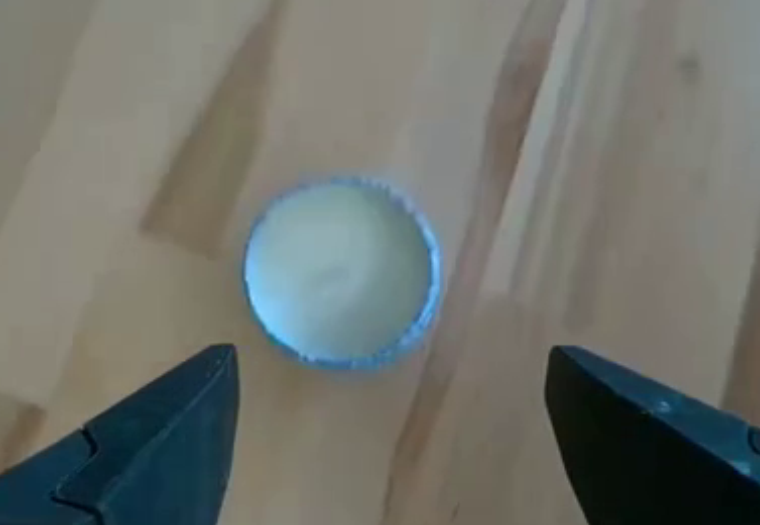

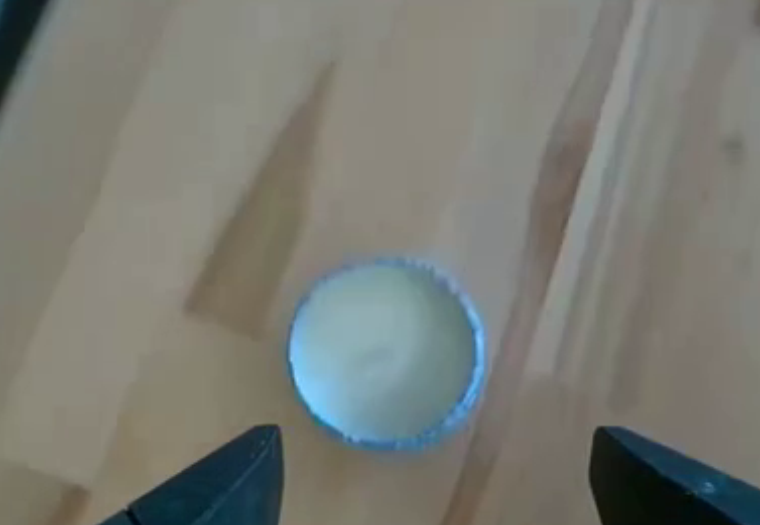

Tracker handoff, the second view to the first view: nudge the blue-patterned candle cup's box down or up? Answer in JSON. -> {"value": "up"}
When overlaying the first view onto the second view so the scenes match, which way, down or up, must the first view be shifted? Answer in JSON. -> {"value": "down"}
